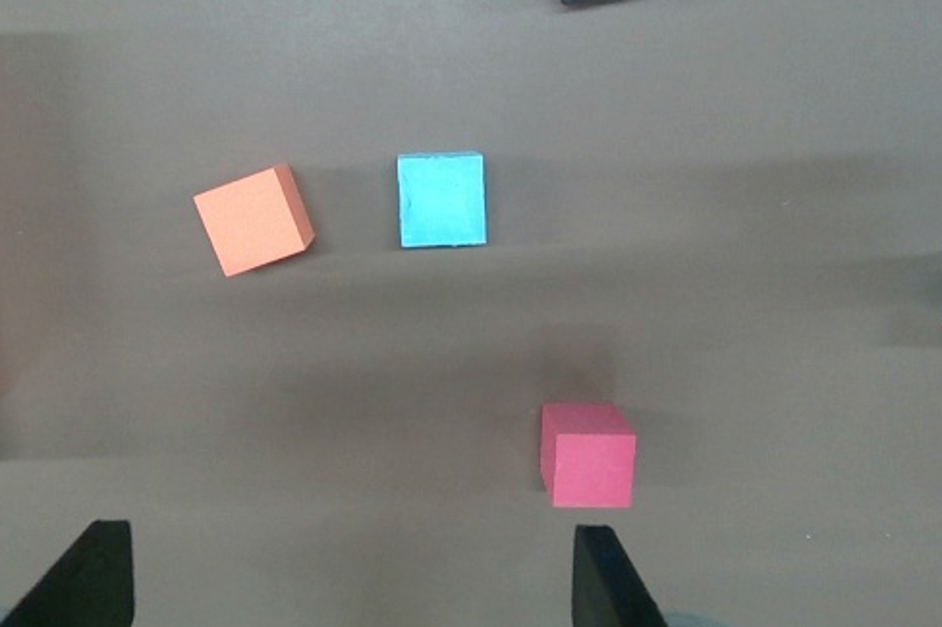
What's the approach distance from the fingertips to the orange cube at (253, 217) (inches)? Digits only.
13.9
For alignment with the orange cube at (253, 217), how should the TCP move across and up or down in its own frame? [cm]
left: 9.3, then up: 6.0
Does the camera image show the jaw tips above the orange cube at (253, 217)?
no
